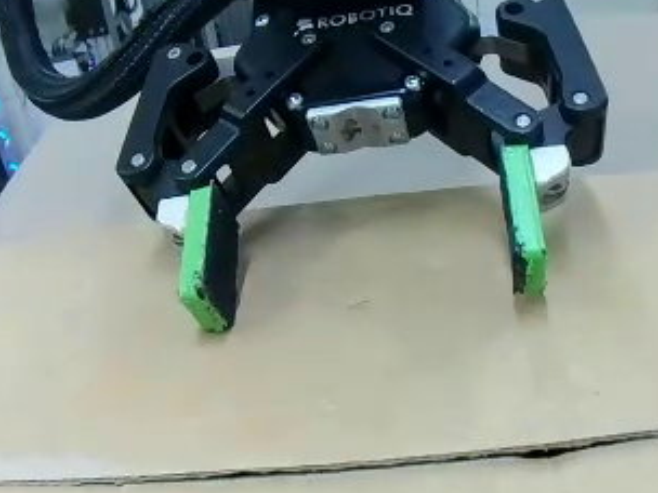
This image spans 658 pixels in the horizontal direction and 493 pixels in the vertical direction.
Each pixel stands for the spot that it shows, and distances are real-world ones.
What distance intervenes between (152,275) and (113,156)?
35.2 centimetres

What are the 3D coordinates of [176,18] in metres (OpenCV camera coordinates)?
(-0.060, -0.088, 0.290)

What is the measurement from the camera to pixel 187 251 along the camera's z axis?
22.3cm

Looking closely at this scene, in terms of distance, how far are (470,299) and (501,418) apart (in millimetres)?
47

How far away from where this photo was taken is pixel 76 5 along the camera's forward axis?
6.239 ft

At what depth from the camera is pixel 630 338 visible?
199 mm

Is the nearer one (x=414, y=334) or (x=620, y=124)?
(x=414, y=334)

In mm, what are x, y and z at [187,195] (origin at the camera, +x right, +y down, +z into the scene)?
(-43, -16, 236)

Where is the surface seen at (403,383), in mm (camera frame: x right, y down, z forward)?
(19, 36, 200)

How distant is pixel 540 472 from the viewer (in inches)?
6.67

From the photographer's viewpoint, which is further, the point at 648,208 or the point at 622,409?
the point at 648,208

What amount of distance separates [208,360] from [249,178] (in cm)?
6.3

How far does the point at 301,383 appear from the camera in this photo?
207mm

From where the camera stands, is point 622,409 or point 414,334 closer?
point 622,409

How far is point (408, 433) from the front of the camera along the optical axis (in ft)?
0.610

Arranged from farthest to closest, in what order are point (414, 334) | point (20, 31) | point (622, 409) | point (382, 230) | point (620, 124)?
point (620, 124) > point (20, 31) > point (382, 230) > point (414, 334) > point (622, 409)

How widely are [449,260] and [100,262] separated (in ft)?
0.408

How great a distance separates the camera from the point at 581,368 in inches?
7.63

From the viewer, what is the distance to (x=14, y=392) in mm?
225

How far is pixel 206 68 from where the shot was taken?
26.0cm

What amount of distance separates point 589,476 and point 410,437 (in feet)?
0.147

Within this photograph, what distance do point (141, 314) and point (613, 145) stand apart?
363 millimetres

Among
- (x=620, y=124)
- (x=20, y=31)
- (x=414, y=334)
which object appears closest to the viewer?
(x=414, y=334)
